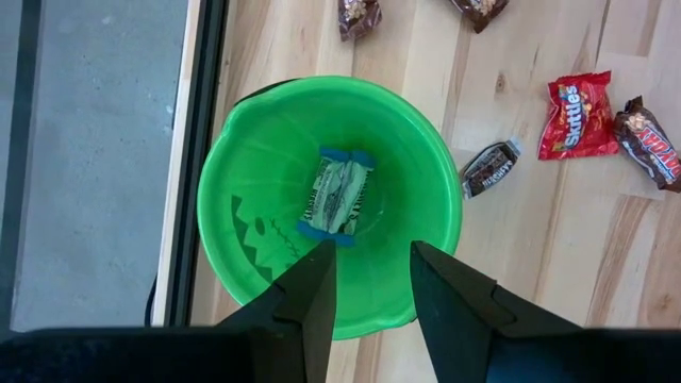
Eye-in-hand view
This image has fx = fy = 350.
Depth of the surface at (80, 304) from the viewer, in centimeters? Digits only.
129.5
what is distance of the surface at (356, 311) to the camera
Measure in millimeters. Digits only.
235
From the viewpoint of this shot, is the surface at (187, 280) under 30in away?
Yes.
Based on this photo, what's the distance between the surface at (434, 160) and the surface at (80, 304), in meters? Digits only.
1.575
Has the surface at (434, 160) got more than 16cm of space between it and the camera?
Yes.
